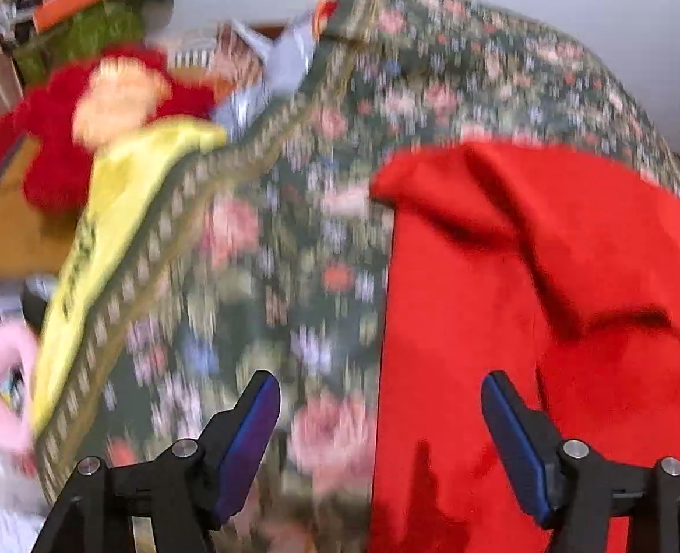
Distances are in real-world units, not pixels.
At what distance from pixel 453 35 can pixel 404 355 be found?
536 mm

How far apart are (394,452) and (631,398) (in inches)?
6.91

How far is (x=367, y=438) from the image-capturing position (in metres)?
0.191

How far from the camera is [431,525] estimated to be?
16.6cm

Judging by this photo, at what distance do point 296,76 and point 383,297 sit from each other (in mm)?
357

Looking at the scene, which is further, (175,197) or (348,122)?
(348,122)

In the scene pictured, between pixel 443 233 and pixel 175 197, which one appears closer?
pixel 175 197

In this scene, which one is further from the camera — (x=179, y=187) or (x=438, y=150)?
(x=438, y=150)

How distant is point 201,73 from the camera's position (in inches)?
23.42

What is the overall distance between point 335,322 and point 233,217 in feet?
0.351

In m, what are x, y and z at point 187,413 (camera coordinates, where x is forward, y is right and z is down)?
(0.180, -0.088, 0.076)

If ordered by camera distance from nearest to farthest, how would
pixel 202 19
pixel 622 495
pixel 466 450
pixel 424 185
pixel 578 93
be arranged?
1. pixel 622 495
2. pixel 466 450
3. pixel 424 185
4. pixel 578 93
5. pixel 202 19

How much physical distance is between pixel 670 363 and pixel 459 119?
378 millimetres

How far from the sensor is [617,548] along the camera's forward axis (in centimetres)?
11.7

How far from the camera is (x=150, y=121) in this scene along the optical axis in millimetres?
370

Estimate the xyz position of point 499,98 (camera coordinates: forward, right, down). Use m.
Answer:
(0.483, 0.248, -0.290)

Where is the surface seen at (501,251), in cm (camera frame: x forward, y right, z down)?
(28.0, 13.6, -2.2)

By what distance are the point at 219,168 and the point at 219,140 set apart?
119 millimetres

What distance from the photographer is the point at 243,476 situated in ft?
0.258

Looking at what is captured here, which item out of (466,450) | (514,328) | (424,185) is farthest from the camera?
(424,185)

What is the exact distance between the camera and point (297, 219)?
30.6 cm

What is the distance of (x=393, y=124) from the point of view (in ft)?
1.498

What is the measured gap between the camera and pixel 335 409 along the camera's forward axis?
0.197 metres
